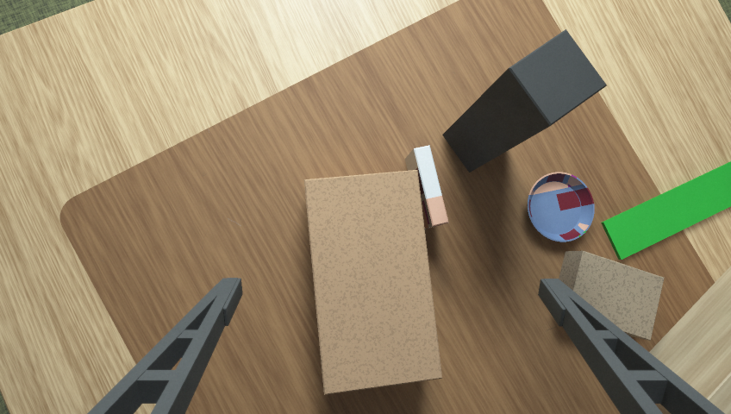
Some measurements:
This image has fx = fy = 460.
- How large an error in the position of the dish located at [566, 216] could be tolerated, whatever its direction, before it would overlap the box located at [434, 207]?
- 69 mm
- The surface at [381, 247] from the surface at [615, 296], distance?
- 180 mm
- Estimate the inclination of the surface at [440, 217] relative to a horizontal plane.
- 0 degrees
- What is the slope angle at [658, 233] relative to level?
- 0 degrees
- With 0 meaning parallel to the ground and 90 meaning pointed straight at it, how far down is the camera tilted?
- 81 degrees
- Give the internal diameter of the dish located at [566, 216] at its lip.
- 52 mm
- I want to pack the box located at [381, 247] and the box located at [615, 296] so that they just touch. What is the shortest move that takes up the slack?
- 102 mm
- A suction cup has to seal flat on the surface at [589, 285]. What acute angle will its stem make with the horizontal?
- 90 degrees
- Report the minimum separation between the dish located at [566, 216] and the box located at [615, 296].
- 8 mm
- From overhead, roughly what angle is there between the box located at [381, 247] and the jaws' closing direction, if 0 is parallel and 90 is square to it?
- 84 degrees
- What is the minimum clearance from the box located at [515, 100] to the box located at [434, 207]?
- 25 mm
